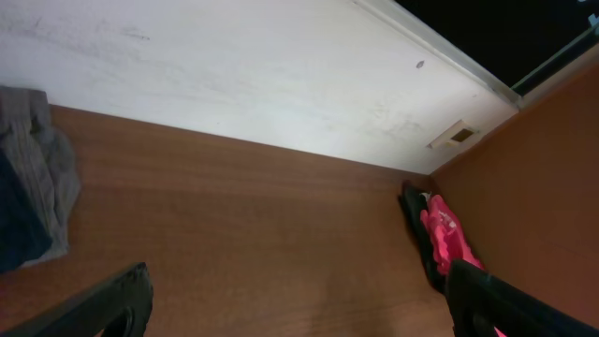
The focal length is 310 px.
Is 30 in more than the distance from the fingertips to the navy cloth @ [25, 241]?
yes
